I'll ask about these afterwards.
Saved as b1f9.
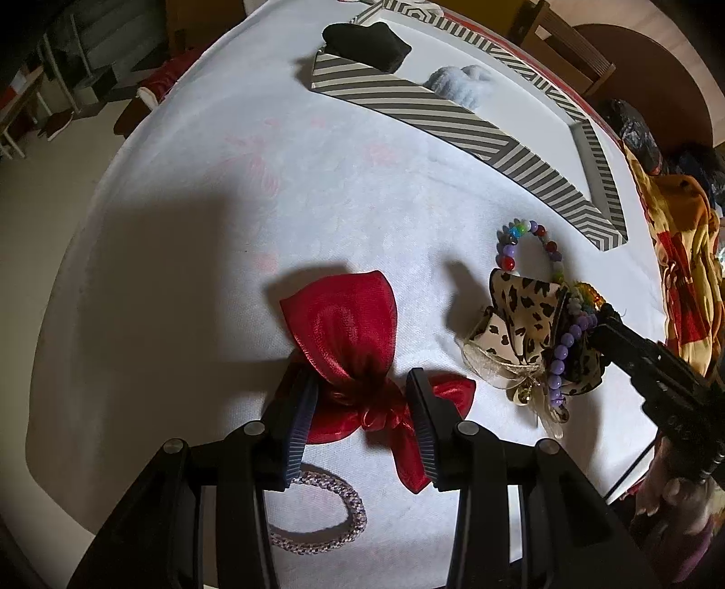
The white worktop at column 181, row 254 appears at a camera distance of 0.12 meters.
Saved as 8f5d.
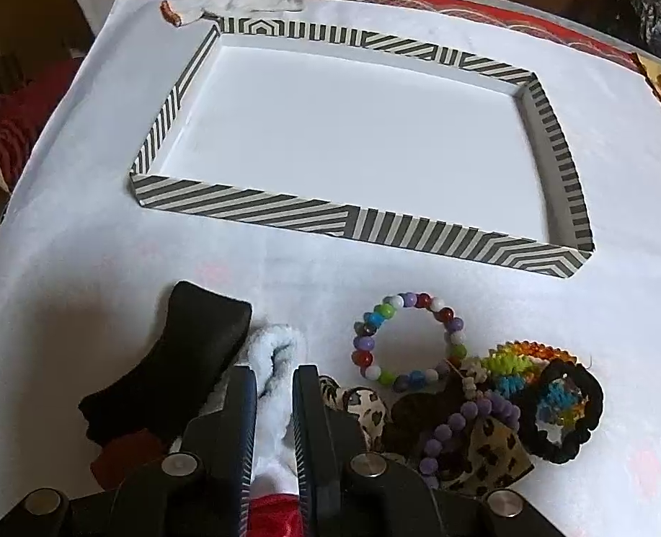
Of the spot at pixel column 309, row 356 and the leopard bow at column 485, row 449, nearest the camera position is the leopard bow at column 485, row 449.
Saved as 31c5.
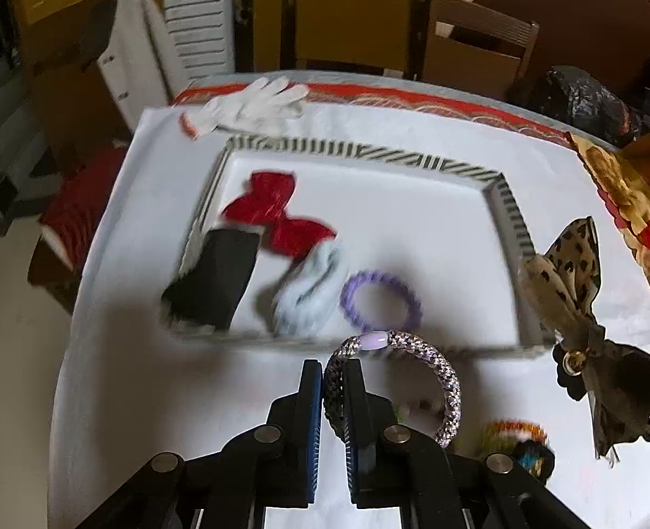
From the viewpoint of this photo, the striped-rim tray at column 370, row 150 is 0.35 meters away.
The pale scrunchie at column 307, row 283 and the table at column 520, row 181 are 0.38 meters apart.
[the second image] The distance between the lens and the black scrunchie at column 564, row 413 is 0.25 meters.
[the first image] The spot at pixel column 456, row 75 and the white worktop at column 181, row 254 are 0.20 meters apart.
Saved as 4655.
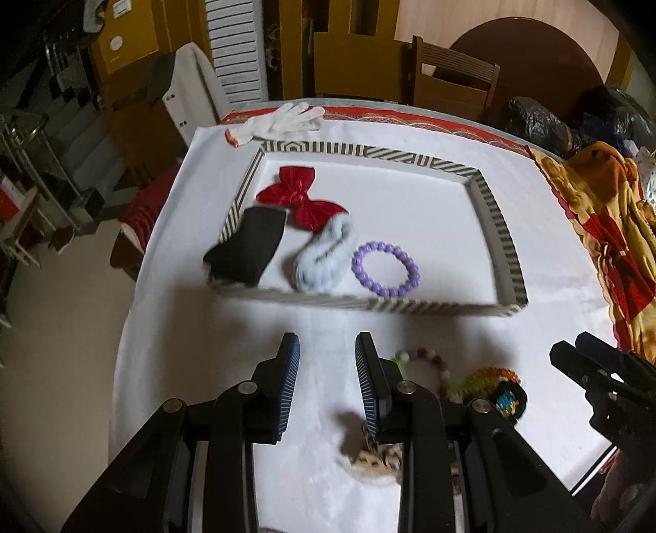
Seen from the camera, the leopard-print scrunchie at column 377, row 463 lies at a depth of 0.15 meters.
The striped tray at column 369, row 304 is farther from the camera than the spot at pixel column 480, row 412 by 0.16 meters.
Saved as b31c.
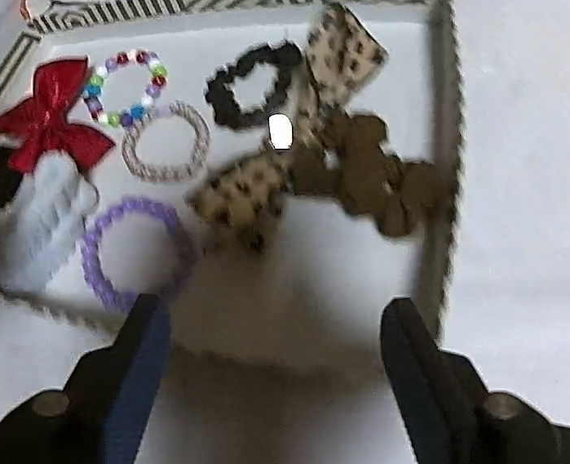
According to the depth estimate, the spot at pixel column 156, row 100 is 0.31 meters from the camera.
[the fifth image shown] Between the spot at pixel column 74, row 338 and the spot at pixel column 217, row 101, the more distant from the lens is the spot at pixel column 217, row 101.
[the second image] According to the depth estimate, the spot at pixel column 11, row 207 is 0.30 meters from the camera.
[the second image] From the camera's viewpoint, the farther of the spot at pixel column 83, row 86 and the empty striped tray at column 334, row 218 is the spot at pixel column 83, row 86.
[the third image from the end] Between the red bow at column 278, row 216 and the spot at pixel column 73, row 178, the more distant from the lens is the spot at pixel column 73, row 178.
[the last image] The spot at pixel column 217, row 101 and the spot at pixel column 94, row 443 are 0.25 meters apart.
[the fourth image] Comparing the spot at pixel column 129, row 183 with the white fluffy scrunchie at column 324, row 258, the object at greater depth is the spot at pixel column 129, row 183.
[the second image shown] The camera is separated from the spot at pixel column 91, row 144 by 0.33 meters.
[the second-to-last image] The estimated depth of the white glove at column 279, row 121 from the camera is 0.40 meters.
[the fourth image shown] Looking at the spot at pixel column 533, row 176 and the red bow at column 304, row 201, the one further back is the spot at pixel column 533, row 176.
